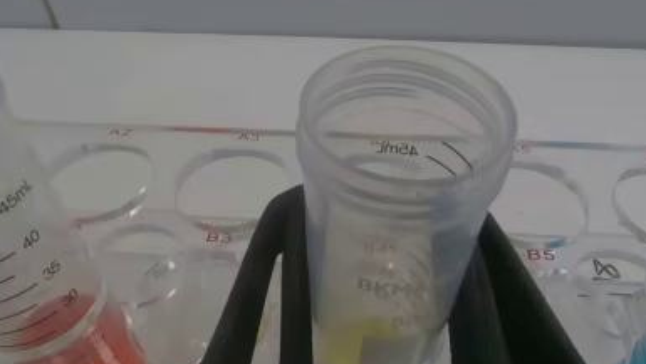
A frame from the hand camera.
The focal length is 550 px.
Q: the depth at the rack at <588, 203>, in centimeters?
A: 22.7 centimeters
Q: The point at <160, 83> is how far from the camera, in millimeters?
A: 289 millimeters
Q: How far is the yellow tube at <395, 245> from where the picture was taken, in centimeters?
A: 9.3 centimeters
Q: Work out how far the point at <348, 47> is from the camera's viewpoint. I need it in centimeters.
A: 31.8 centimeters
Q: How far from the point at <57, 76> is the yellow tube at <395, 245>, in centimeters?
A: 25.9 centimeters
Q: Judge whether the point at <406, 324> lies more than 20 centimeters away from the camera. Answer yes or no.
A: no
